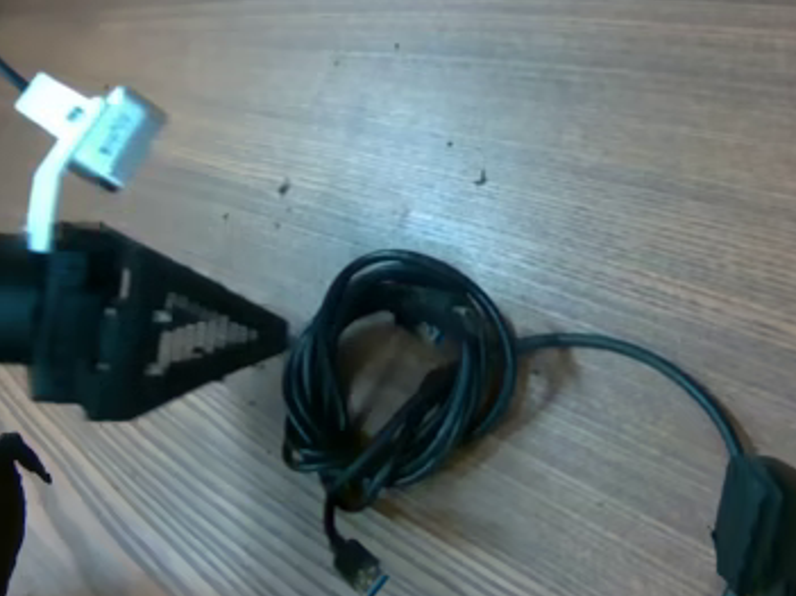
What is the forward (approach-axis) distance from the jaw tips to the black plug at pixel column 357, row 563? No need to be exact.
About 18 cm
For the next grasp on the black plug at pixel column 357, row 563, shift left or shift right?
Left
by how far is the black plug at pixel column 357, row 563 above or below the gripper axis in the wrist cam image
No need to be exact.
Down 23 cm
